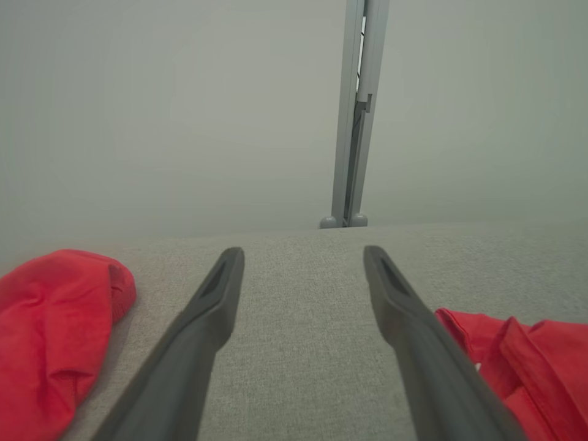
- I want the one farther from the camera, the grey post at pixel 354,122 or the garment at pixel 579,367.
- It would be the grey post.
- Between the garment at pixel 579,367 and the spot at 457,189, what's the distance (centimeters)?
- About 61.0 cm.
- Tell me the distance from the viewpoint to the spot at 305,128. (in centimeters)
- I'd say 60.6 cm.
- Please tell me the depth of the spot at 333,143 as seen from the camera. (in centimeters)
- The spot at 333,143 sits about 62.6 cm away.
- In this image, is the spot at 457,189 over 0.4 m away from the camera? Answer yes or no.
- Yes
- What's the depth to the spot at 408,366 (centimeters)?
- It's about 6.8 cm away.
